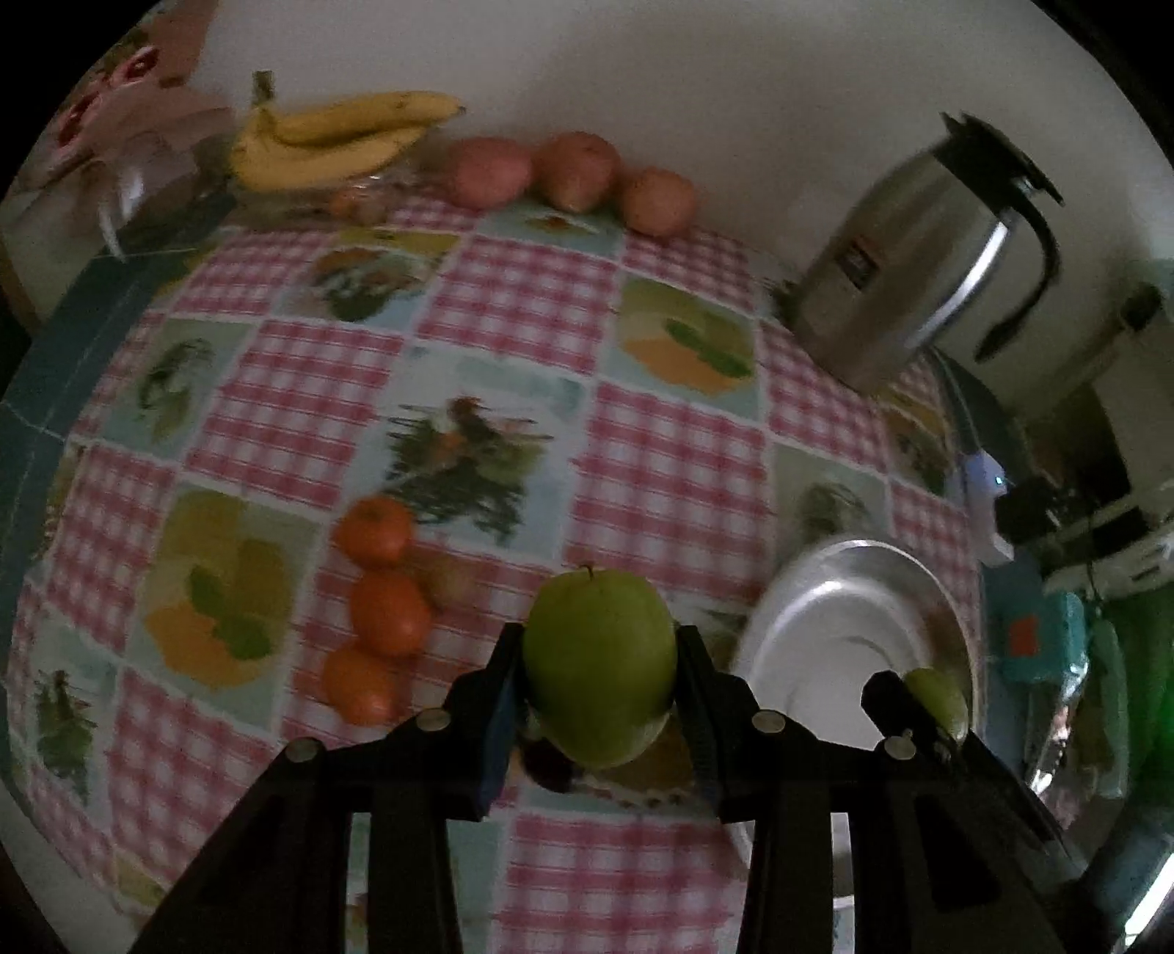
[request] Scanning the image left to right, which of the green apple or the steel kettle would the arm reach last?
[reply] The steel kettle.
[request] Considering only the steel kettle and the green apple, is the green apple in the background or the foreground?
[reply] The foreground.
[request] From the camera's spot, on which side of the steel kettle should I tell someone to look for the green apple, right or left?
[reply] Left.
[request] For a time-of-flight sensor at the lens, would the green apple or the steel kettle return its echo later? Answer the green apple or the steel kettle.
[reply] The steel kettle.
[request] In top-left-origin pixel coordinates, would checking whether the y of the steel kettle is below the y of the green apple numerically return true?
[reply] Yes.
